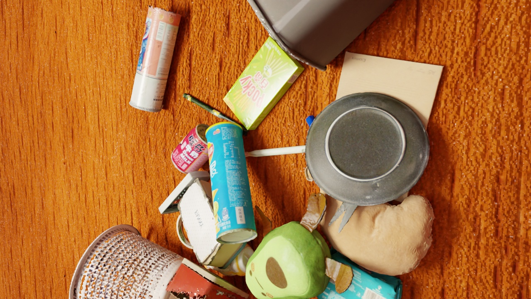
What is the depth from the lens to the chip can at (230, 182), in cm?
67.8
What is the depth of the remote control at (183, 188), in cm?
81.8
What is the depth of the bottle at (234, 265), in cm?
76.1
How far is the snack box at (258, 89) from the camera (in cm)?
70.5
